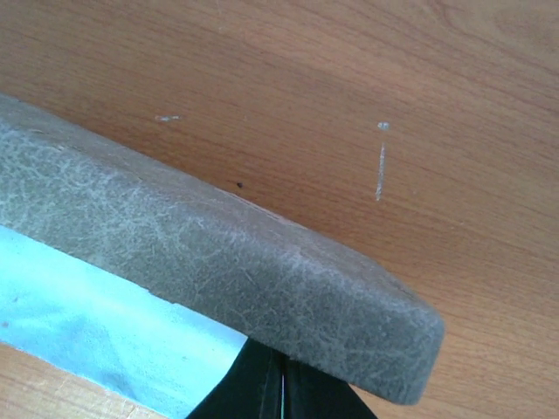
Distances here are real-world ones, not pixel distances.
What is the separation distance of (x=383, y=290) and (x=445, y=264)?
95mm

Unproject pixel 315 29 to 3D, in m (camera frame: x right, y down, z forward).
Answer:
(0.015, -0.076, 0.144)

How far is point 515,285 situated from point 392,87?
0.098m

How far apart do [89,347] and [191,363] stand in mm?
37

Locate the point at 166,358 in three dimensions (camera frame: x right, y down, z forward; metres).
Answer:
(-0.039, 0.052, 0.117)

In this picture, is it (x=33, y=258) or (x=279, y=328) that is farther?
(x=33, y=258)

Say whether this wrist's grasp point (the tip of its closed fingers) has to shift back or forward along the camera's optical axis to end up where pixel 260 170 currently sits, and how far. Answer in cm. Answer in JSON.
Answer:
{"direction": "forward", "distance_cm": 4.6}

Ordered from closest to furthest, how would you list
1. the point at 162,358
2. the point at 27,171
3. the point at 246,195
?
1. the point at 27,171
2. the point at 162,358
3. the point at 246,195

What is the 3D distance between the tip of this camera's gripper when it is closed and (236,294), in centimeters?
4.2

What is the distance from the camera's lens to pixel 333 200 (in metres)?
0.141

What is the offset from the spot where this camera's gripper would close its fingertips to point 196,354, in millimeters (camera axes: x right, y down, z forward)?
(-30, 17, 20)

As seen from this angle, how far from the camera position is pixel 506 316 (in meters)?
0.141

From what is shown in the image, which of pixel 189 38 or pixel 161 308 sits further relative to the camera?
pixel 189 38

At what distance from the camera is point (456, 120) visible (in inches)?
5.64

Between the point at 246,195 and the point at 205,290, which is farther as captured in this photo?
the point at 246,195

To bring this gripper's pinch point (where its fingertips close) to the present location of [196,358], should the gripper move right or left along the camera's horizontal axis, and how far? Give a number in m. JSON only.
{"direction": "left", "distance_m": 0.029}

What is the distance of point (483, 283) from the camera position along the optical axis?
0.141 metres

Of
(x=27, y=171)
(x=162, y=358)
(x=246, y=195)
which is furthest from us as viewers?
(x=246, y=195)

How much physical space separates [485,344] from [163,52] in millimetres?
181

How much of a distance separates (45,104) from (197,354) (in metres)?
0.119

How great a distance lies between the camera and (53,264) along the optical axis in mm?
123

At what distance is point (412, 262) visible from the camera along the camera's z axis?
0.463 ft

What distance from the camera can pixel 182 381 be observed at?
0.116 meters

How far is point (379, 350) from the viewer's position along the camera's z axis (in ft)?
0.194

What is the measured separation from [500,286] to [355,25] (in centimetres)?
12.5

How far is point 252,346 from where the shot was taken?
71mm

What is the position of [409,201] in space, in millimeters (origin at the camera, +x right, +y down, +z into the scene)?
(54, -3, 142)
